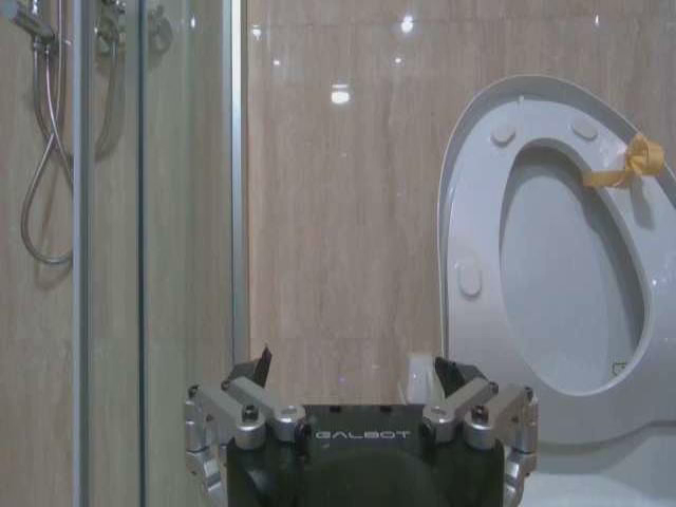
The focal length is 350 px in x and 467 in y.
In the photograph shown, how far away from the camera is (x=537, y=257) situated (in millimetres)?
563

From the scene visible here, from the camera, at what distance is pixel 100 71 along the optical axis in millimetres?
434

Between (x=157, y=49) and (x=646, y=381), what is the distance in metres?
0.76

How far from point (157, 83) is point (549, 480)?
27.24 inches

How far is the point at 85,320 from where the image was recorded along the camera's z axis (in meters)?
0.41

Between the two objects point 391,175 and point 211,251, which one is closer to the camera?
point 211,251

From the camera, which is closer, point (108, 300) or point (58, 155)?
point (108, 300)

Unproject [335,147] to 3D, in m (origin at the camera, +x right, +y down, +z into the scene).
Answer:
(-0.013, -0.211, 0.866)

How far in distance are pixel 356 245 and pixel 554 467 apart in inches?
20.34

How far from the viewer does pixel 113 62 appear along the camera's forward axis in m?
0.45

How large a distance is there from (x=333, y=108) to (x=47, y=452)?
3.135ft

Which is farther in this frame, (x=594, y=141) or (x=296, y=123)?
(x=296, y=123)

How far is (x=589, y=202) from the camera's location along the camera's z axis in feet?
1.84

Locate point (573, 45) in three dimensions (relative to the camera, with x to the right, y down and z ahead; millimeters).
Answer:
(578, -396, 841)

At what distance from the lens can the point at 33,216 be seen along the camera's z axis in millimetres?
896

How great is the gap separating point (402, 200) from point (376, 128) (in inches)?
6.01

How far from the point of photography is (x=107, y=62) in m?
0.44

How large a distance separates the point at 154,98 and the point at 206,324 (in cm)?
36.5

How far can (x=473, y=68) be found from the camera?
2.798 ft

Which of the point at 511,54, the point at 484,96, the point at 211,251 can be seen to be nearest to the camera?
the point at 484,96

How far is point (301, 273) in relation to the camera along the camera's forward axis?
0.84 metres

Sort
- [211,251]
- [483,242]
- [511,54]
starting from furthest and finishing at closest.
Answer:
1. [511,54]
2. [211,251]
3. [483,242]

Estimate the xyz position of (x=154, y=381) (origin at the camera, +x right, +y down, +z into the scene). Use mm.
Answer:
(-294, 146, 542)
